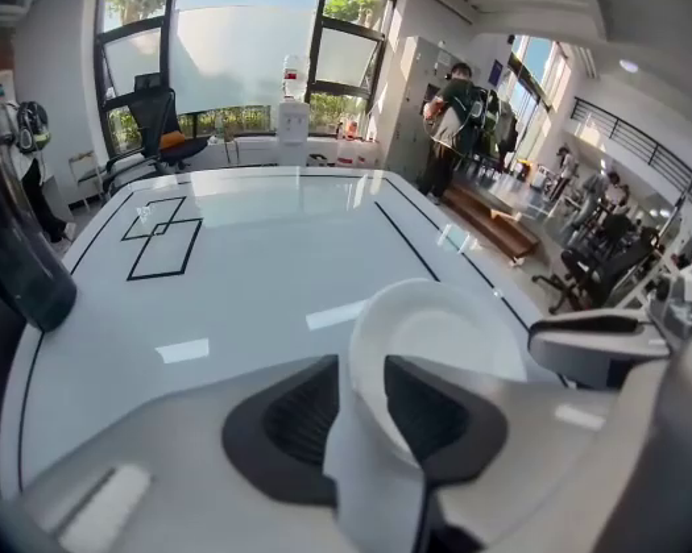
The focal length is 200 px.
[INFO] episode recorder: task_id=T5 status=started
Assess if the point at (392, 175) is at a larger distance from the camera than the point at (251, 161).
no
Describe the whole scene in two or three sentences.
A gripper with dark fingertips reaches over a glossy tabletop marked with black lines, with a round dish between its jaws. Behind the table is a bright room with large windows, a water dispenser, office chairs and wooden steps. A person stands near some tall cabinets, and others are further back on the right.
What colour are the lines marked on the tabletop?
Black
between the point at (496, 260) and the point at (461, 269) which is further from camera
the point at (496, 260)
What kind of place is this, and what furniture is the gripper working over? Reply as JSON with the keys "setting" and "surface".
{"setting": "indoor lab or workspace", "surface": "table"}
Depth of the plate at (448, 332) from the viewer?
roughly 6 inches
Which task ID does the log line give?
T5
